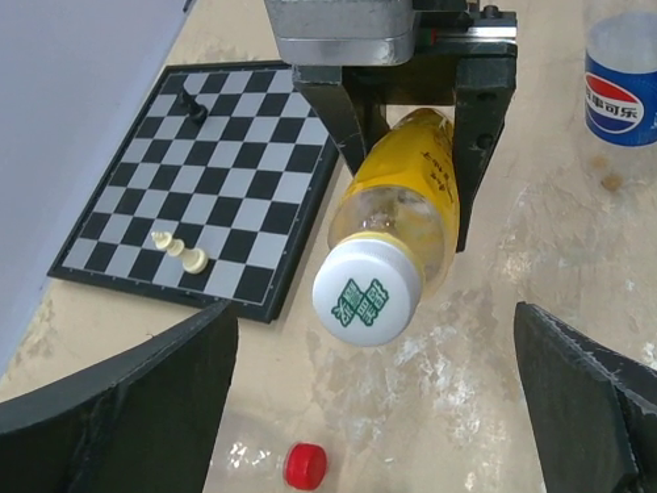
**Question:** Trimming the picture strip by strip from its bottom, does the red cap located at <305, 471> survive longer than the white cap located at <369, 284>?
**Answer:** no

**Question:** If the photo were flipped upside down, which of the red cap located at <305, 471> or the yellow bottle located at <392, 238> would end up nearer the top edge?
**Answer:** the red cap

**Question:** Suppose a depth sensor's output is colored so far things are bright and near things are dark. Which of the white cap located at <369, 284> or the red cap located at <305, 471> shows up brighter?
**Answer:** the red cap

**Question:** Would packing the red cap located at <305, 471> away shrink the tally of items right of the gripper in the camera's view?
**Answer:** no

